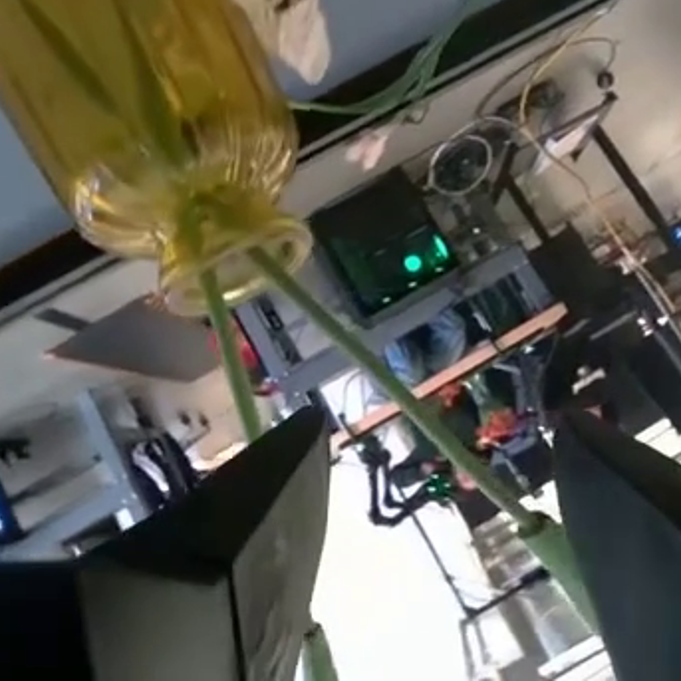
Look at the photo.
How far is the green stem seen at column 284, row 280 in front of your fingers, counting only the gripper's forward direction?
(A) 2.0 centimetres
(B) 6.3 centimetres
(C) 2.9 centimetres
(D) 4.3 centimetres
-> (D)
